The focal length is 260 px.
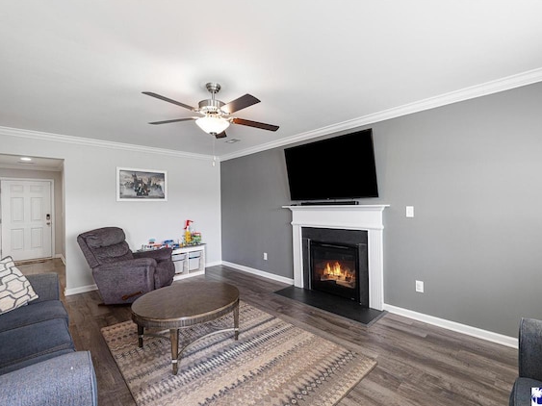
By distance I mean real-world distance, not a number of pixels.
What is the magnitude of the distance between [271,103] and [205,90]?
2.26ft

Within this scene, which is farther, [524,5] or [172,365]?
[172,365]

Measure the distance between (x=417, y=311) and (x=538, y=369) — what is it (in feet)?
5.49

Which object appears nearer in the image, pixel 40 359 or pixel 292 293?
pixel 40 359

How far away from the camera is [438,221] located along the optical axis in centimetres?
267

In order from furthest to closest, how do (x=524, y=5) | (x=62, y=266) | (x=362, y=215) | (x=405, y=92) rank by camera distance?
1. (x=62, y=266)
2. (x=362, y=215)
3. (x=405, y=92)
4. (x=524, y=5)

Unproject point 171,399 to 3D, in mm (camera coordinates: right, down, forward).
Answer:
(-658, 1321, 1798)

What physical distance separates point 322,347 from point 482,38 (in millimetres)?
2664

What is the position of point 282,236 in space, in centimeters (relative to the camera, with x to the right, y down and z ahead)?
(21, 56, 441)

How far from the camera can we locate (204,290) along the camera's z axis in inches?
104

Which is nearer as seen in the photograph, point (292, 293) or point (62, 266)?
point (292, 293)

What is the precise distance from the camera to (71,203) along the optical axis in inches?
163

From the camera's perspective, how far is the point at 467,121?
8.11 feet

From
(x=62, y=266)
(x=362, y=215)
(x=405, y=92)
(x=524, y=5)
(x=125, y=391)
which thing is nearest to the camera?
(x=524, y=5)

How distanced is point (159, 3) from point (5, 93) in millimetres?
2175

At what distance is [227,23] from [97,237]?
3491 mm

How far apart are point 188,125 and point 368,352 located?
331 cm

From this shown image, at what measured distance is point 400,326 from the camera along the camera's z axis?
2.70 m

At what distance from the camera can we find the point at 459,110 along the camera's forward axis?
8.26 ft

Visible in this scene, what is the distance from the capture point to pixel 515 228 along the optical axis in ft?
7.31

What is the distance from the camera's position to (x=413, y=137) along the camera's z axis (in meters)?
2.84

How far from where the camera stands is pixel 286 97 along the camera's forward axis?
2657mm

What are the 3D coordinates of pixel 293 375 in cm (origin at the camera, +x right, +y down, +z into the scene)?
(17, 131, 198)
